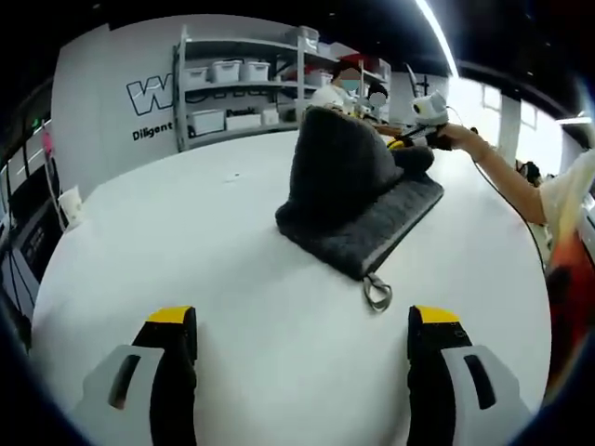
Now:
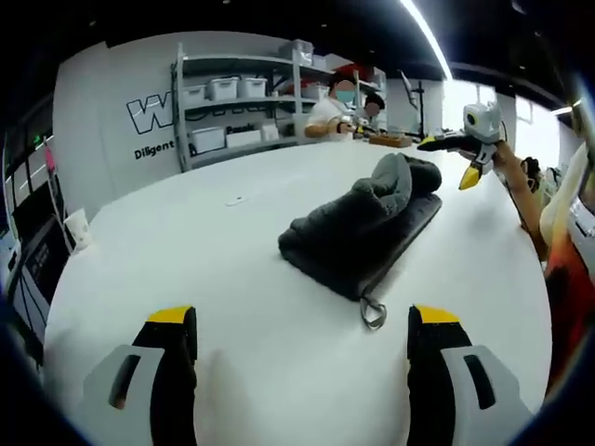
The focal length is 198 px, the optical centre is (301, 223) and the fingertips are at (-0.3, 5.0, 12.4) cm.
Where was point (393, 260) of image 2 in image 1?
[397, 241]
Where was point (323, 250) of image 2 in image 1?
[324, 225]
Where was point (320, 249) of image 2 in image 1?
[318, 223]
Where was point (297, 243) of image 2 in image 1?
[295, 217]
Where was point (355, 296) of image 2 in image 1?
[359, 276]
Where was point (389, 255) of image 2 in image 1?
[391, 235]
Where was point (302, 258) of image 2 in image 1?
[301, 233]
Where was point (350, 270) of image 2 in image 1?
[352, 247]
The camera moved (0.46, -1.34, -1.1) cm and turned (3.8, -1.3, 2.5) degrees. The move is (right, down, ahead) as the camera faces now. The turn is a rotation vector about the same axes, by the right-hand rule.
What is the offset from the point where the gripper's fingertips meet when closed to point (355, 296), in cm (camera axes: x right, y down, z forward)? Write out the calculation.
Match in image 1: (359, 276)
Lens distortion: too large to triangulate
Depth by eye ≈ 16.2 cm
Right of the camera ≈ 4.8 cm
Down from the camera ≈ 6.5 cm
From the fingertips = (right, down, depth) - fingertips = (4.8, 6.5, 16.2) - (-0.3, 5.0, 12.4) = (5.1, 1.5, 3.8) cm
Would the fingertips close on that exact spot? no
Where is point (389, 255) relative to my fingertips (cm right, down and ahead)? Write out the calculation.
Match in image 1: (391, 235)
Lens distortion: too large to triangulate
Depth by eye ≈ 19.9 cm
Right of the camera ≈ 9.6 cm
Down from the camera ≈ 3.4 cm
From the fingertips = (right, down, depth) - fingertips = (9.6, 3.4, 19.9) - (-0.3, 5.0, 12.4) = (9.9, -1.6, 7.5) cm
Would the fingertips close on that exact spot? no
